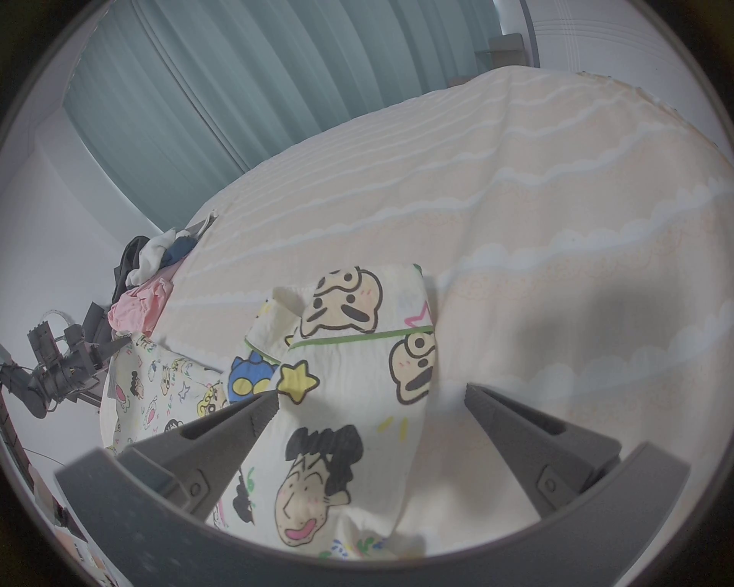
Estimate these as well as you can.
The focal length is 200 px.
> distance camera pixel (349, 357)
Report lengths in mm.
Depth: 96 mm.
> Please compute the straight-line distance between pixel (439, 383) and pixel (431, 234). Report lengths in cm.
Roughly 10.5 cm in a straight line.
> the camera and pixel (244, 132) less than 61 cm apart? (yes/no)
No.
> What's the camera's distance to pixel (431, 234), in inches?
Looks like 5.6 in.
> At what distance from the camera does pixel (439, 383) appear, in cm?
Roughly 8.8 cm.
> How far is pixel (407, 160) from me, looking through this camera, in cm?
About 23.2 cm from the camera.
